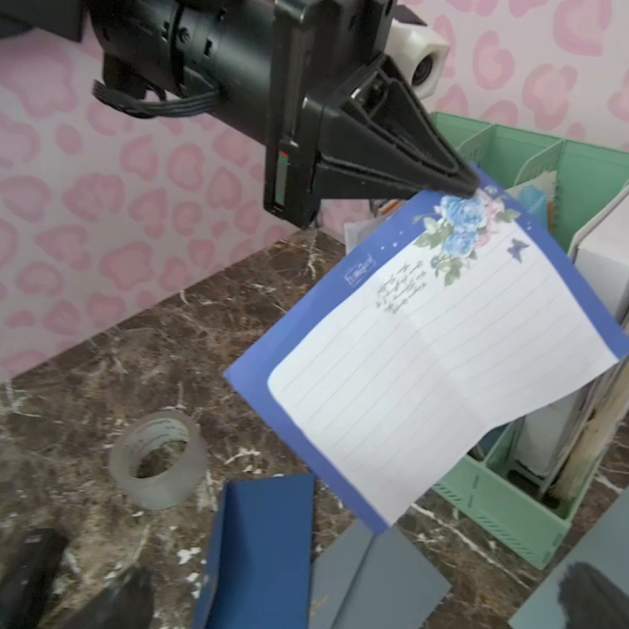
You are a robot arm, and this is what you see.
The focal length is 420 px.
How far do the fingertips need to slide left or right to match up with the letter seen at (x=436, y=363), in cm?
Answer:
right 4.1 cm
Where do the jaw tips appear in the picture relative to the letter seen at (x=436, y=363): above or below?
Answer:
below
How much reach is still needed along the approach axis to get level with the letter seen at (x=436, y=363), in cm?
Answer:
approximately 13.8 cm
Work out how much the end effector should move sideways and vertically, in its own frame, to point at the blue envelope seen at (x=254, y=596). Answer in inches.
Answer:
left 4.0 in / down 11.5 in
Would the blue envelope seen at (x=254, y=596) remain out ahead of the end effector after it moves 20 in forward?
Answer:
no
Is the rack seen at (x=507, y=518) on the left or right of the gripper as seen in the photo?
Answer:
right
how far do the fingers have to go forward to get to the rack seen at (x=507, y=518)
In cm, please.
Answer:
approximately 23.3 cm
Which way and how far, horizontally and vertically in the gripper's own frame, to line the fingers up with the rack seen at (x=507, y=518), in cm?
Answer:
right 14.3 cm / down 22.7 cm
